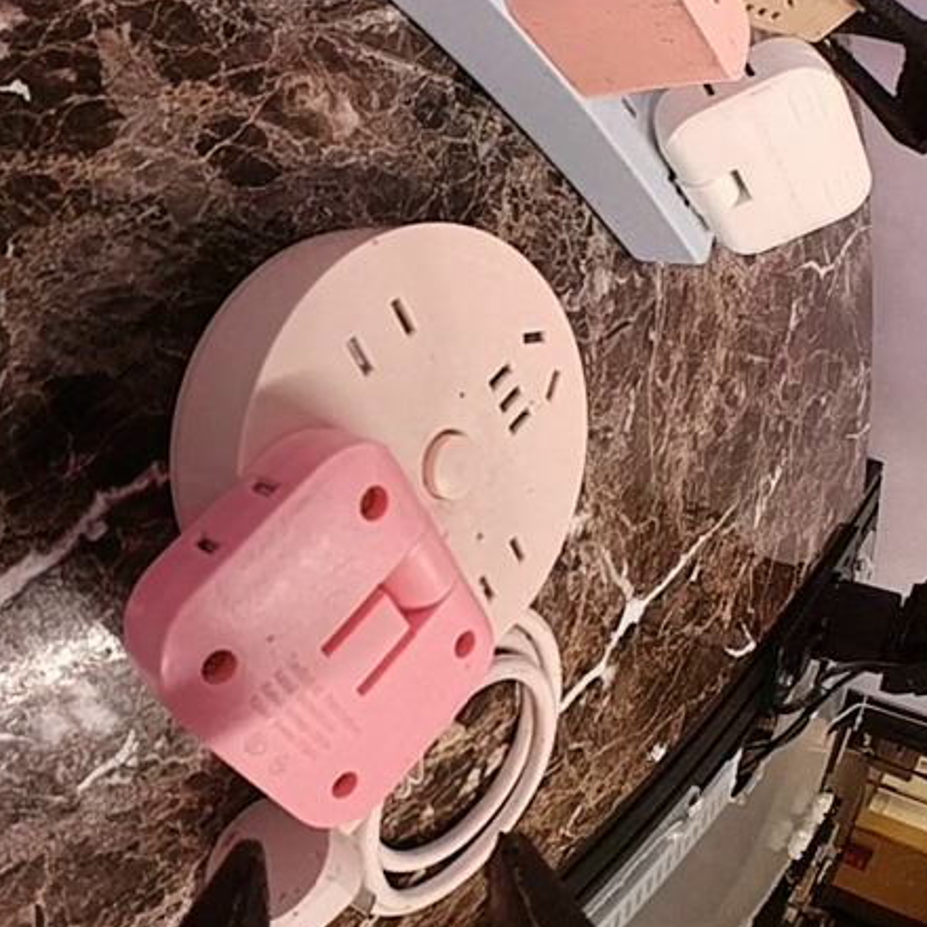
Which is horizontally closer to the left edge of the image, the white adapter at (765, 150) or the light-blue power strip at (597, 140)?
the light-blue power strip
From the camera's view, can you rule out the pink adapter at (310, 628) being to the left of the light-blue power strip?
no
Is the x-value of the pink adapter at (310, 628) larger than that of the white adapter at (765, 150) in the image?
no
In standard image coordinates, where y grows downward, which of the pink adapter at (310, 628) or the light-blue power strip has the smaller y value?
the light-blue power strip
